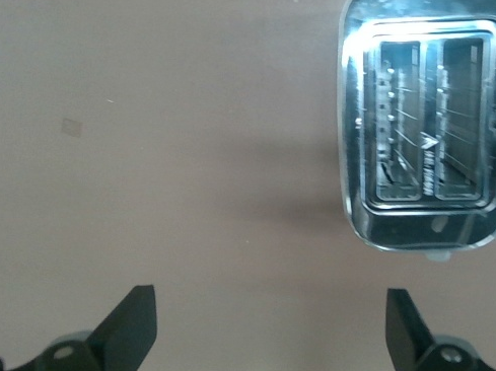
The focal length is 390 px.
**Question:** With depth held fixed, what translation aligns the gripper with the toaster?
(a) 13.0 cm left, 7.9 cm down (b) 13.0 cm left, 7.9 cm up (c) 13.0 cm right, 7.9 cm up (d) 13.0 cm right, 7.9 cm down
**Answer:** (c)

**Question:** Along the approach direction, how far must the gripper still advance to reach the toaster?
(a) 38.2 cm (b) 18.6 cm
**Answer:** (b)

